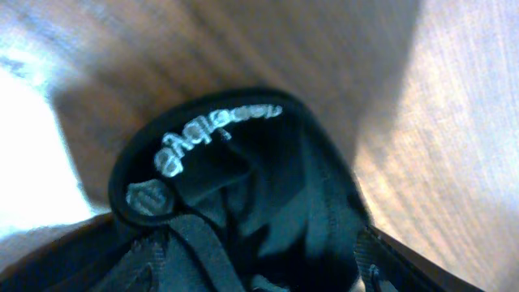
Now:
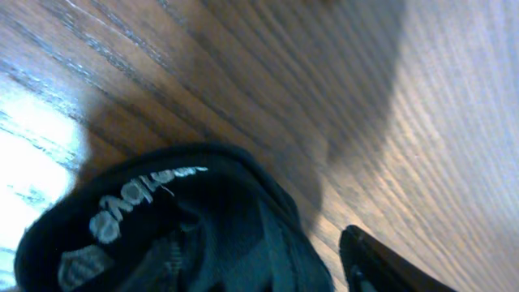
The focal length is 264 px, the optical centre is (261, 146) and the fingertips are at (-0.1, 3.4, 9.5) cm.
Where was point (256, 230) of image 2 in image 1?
[297, 180]
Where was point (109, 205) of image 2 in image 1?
[172, 142]
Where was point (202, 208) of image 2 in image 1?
[254, 154]
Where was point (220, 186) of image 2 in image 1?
[272, 133]
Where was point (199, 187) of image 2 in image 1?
[252, 133]
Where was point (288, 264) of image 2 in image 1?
[325, 212]
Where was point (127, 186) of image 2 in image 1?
[189, 125]
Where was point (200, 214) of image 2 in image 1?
[252, 160]
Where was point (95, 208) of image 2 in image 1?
[158, 144]
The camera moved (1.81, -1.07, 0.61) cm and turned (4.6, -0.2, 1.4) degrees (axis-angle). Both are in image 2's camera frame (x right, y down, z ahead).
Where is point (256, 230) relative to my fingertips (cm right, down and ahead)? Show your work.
Same point in image 1: (297, 180)
Lens distortion: small
Corrected for the turn = (297, 180) rotated by (-4.6, 0.2, -1.4) degrees = (300, 201)
Shift in x = 300 − 256 = 44 px
Pixels from centre = 300 − 261 = 39 px
Depth = (focal length × move right − pixels from centre × move ahead) / shift = (264 × 1.81 − 39 × 0.61) / 44 = (477.84 − 23.79) / 44 = 454.05 / 44 = 10.3 cm
Right of the camera = (x − centre x) × depth / focal length = (256 − 261) × 10.3 / 264 = -0.2 cm
Down from the camera = (y − centre y) × depth / focal length = (230 − 146) × 10.3 / 264 = 3.3 cm
From the fingertips = (right, down, depth) − fingertips = (-0.2, 3.3, 10.3) − (-0.1, 3.4, 9.5) = (-0.1, -0.1, 0.8) cm
If I closed now, would that point be between the fingertips? maybe
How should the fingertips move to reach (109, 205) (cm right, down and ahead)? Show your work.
Same point in image 1: (172, 142)
Lens distortion: small
Corrected for the turn = (172, 142) rotated by (-4.6, 0.2, -1.4) degrees = (173, 165)
Shift in x = 173 − 109 = 64 px
Pixels from centre = 173 − 261 = -88 px
Depth = (focal length × move right − pixels from centre × move ahead) / shift = (264 × 1.81 − (-88) × 0.61) / 64 = (477.84 − (-53.68)) / 64 = 531.52 / 64 = 8.3 cm
Right of the camera = (x − centre x) × depth / focal length = (109 − 261) × 8.3 / 264 = -4.8 cm
Down from the camera = (y − centre y) × depth / focal length = (205 − 146) × 8.3 / 264 = 1.9 cm
From the fingertips = (right, down, depth) − fingertips = (-4.8, 1.9, 8.3) − (-0.1, 3.4, 9.5) = (-4.7, -1.5, -1.2) cm
If I closed now, would that point be between the fingertips? no
